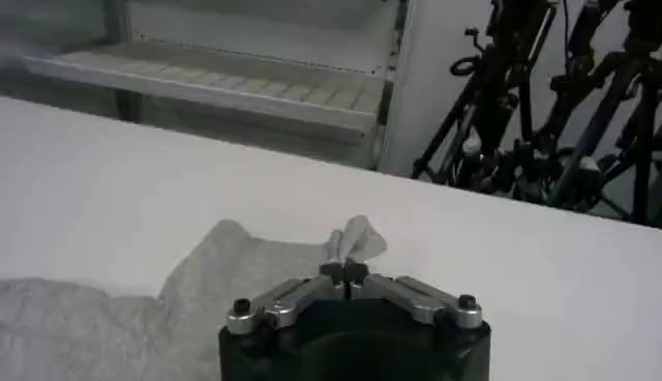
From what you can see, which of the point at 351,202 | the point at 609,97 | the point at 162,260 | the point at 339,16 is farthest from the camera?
the point at 339,16

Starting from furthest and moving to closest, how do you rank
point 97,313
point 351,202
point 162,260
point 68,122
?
point 68,122 > point 351,202 > point 162,260 > point 97,313

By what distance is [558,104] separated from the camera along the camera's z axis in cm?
75.8

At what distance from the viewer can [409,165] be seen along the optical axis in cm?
120.5

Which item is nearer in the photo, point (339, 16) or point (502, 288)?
point (502, 288)

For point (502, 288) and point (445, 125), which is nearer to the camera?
point (502, 288)

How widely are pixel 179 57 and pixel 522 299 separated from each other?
1106 mm

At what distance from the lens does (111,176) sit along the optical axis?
0.324m

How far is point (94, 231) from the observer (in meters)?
0.259

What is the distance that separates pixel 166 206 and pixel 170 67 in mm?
784

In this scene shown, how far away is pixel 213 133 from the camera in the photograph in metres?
1.228

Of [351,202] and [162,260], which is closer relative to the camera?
[162,260]

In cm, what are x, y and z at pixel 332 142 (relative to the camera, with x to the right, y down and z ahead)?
(-0.9, -18.2, 114.5)

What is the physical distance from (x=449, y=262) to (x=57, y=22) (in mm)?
1218

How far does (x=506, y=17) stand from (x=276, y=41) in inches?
25.87

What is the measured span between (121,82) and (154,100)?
412 millimetres

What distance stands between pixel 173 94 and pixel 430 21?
2.470 feet

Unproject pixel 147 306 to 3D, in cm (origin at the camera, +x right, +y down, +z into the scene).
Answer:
(-11.3, 6.6, 20.4)

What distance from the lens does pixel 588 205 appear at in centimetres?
92.0

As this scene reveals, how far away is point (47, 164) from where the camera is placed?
33.1cm

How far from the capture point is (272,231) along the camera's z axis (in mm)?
280

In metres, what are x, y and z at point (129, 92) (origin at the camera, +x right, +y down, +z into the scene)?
(-0.738, -0.375, 1.219)

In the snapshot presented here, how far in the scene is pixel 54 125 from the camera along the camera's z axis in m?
0.402
